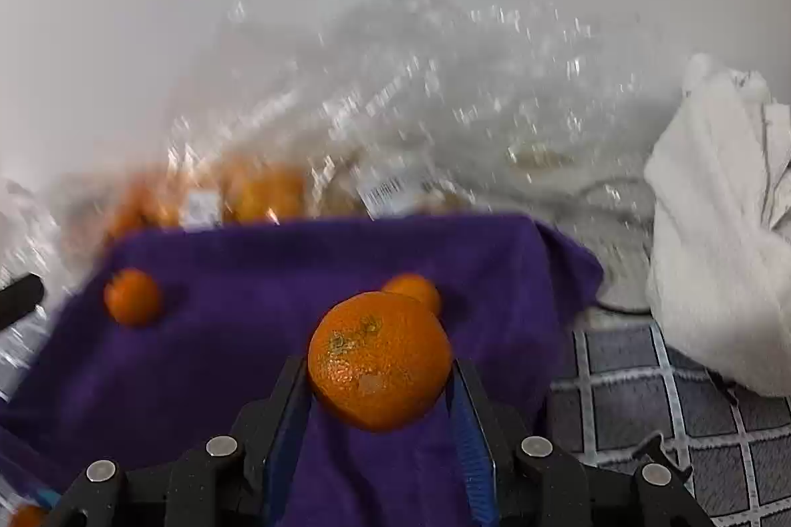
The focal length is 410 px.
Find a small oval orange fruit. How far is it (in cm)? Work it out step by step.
Location: (413, 280)
Edges: (392, 278), (441, 301)
Apparent span = sqrt((441 - 392)^2 + (301 - 278)^2) = 54 px
Real span: about 2.7 cm
Distance from the camera = focal length * real span / apparent span = 410 * 2.7 / 54 = 20.5 cm
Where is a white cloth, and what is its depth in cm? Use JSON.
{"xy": [710, 253], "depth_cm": 14.5}
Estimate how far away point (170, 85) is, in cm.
37.4
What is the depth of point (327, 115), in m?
0.329
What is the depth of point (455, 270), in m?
0.227
